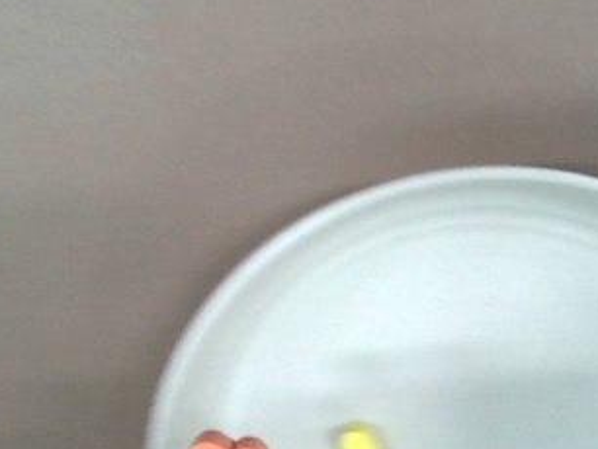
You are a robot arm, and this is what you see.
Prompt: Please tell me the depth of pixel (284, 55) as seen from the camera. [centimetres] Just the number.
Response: 21.6

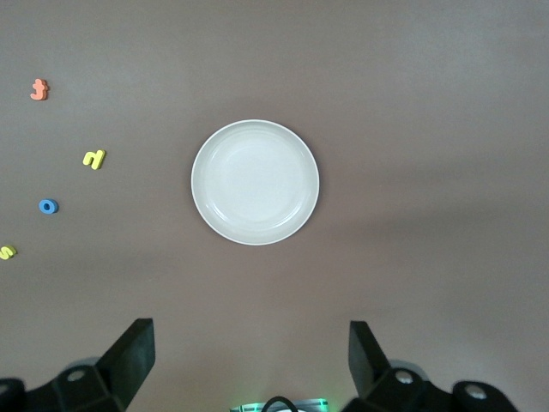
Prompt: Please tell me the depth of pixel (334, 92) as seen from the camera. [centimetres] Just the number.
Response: 50.0

